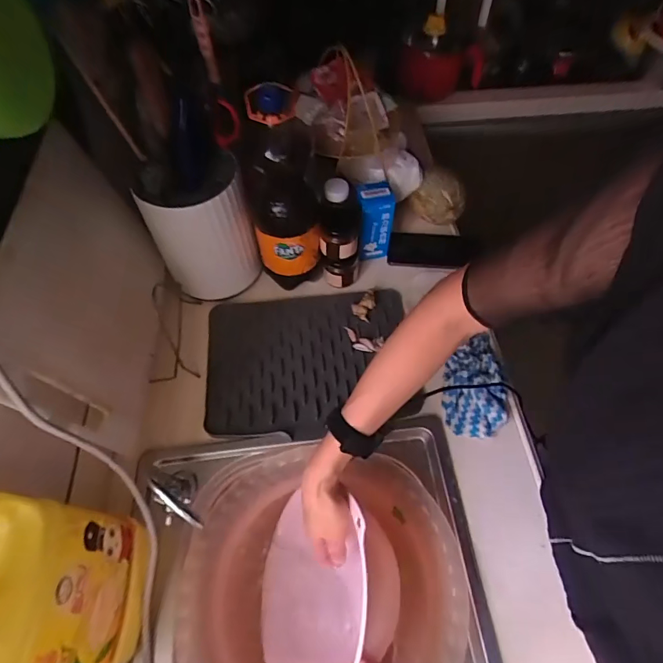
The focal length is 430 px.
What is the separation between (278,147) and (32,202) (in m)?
0.277

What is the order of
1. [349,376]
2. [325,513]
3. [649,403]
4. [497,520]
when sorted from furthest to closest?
[349,376] → [497,520] → [325,513] → [649,403]

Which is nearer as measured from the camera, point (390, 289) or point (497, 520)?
point (497, 520)

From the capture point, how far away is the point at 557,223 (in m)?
0.295

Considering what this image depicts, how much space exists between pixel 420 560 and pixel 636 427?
429 mm

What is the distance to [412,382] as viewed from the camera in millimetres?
430

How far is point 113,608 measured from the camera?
1.477 feet

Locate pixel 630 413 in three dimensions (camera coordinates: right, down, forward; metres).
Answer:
(0.176, 0.048, 0.246)

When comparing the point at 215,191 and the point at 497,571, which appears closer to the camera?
the point at 497,571

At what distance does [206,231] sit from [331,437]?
1.212 feet

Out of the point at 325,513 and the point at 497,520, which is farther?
the point at 497,520

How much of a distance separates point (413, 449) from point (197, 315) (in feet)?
1.354

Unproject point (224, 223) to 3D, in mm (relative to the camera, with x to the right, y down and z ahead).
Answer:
(-154, -157, 629)

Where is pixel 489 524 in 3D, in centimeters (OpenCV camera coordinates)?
(20.9, 25.4, 56.5)

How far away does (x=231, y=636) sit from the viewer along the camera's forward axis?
1.731 ft

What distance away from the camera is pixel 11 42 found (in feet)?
1.034

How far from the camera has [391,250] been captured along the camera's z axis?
2.751 ft

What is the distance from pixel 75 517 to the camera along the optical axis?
1.411 feet

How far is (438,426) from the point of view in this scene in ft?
2.038

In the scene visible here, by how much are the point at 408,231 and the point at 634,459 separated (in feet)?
2.079

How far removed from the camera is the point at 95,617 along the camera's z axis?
0.427 metres

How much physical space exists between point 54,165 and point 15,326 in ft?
0.671

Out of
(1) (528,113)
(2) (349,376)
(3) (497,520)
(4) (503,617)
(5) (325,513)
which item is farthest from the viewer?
(1) (528,113)
